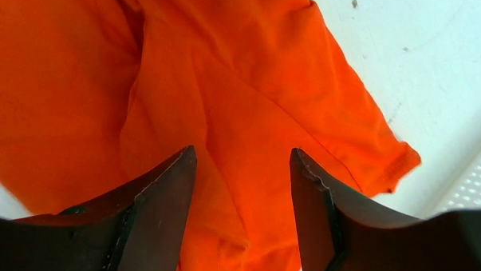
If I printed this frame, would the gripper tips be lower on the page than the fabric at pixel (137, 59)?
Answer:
Yes.
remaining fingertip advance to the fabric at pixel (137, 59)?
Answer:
4.7 centimeters.
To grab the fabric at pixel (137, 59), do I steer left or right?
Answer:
Left.
